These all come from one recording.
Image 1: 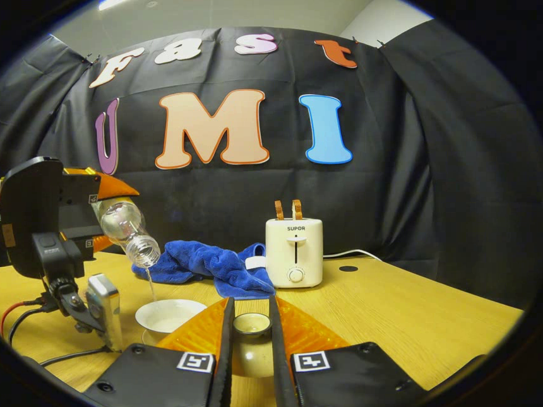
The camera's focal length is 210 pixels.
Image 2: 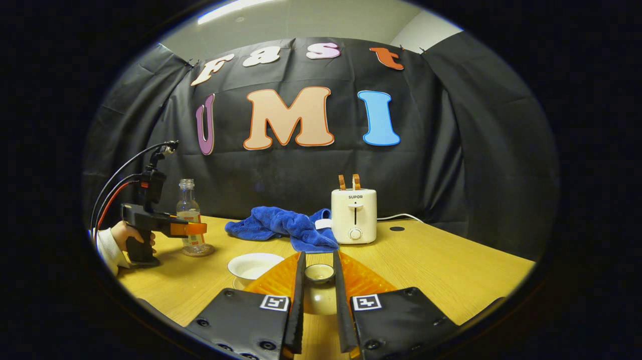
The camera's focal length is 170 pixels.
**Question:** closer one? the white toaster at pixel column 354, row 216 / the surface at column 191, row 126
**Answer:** The white toaster at pixel column 354, row 216 is nearer the lens.

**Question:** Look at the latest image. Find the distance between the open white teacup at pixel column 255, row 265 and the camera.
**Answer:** 7.5 inches or so.

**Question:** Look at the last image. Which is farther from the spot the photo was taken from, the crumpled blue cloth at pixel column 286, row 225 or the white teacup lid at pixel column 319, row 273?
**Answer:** The crumpled blue cloth, it's more distant.

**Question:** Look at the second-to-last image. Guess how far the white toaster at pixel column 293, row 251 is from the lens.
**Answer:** That's 16.0 inches.

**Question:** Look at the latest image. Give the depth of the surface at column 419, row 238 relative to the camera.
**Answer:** I'd estimate 15.9 inches.

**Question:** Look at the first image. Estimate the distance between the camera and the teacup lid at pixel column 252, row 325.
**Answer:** 4.1 inches or so.

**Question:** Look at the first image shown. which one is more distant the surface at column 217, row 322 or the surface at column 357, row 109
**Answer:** The surface at column 357, row 109.

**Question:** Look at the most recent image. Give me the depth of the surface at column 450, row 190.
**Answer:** 21.9 inches from the camera.

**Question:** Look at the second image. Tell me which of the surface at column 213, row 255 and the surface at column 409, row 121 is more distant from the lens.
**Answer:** The surface at column 409, row 121, by depth.

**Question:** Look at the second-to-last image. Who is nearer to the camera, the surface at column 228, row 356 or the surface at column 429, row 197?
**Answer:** The surface at column 228, row 356, it seems.

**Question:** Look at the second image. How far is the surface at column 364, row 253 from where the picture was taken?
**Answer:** Depth: 14.0 inches.

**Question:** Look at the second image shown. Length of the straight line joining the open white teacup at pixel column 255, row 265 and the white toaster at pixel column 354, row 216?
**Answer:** My estimate is 11.2 inches.

